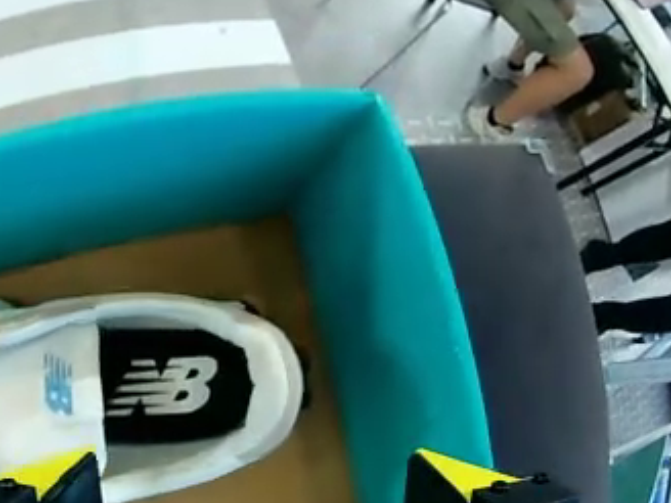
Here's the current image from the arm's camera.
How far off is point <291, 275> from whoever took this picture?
~284 mm
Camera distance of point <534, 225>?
~406 mm
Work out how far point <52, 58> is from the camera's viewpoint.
~1051 mm
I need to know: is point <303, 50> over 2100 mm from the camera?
No
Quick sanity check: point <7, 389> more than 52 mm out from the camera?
Yes
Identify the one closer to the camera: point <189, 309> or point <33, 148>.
Point <33, 148>
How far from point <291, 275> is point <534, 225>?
~267 mm
